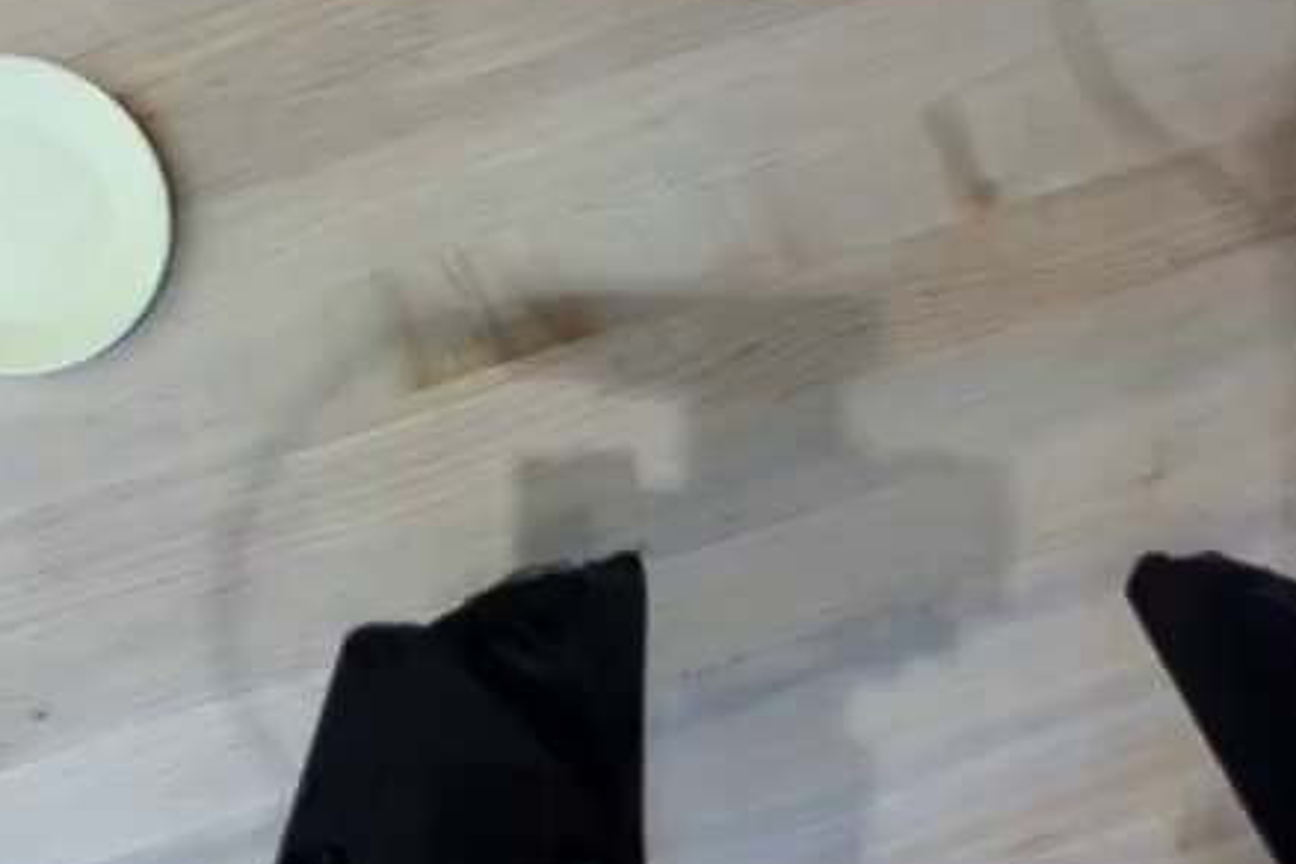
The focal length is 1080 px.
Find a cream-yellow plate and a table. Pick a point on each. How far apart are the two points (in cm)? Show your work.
Cream-yellow plate: at (10, 211), depth ≈ 40.0 cm
Table: at (895, 226), depth ≈ 41.7 cm
Offset across the image ≈ 33.3 cm
Depth offset = 41.7 - 40.0 = 1.7 cm
Total distance = √(offset across the image² + depth offset²) = √(33.3² + 1.7²) = 33.3 cm
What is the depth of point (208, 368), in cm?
41.0
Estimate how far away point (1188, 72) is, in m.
0.417
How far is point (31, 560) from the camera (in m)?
0.413
